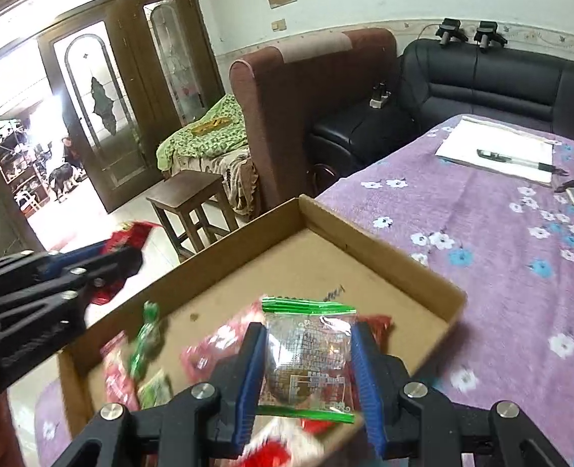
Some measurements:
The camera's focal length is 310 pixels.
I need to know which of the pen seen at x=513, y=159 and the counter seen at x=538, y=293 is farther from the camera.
the pen
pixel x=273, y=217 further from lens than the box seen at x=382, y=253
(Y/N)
Y
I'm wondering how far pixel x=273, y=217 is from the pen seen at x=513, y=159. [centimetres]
37.0 centimetres
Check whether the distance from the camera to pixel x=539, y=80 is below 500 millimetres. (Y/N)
N
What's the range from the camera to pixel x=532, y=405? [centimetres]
13.9 centimetres
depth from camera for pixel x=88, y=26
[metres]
1.897 metres
